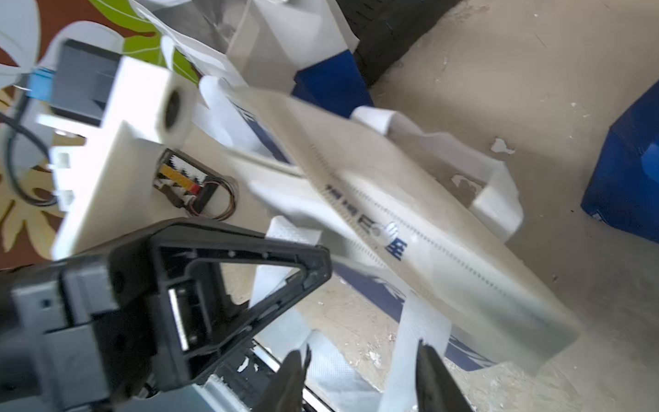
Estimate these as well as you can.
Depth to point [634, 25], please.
15.4 in
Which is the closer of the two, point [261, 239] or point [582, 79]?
Point [261, 239]
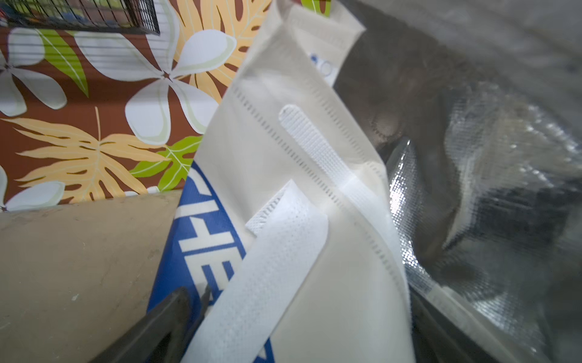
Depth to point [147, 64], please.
15.1 in
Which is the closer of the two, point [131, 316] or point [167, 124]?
Point [131, 316]
